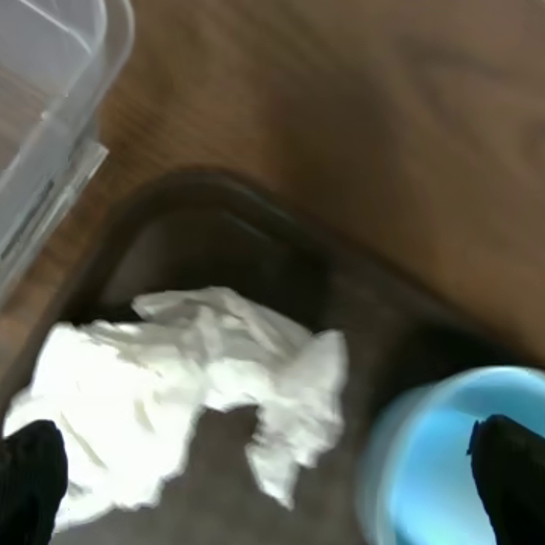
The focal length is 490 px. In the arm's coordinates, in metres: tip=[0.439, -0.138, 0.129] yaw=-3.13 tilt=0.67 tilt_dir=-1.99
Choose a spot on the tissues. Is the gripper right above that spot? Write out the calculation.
Tissues: at (180, 385)
Spot straight below the gripper: (186, 400)
Offset right in the image ≈ -0.003 m
Offset up in the image ≈ 0.005 m
Image right, in the arm's axes = (cos(yaw), sin(yaw)) = (cos(-3.13), sin(-3.13)) = (-1.000, -0.012)
Image up, in the arm's axes = (-sin(yaw), cos(yaw)) = (0.012, -1.000)
Move = offset right × image right + offset up × image up = -0.003 × (-1.000, -0.012) + 0.005 × (0.012, -1.000) = (0.003, -0.005) m
Goal = tip + move = (0.439, -0.138) + (0.003, -0.005) = (0.442, -0.143) m
Length of the move = √(0.003² + (-0.005)²) = 0.006 m
Lined up (within 0.02 m)? 0.006 < 0.02, so yes
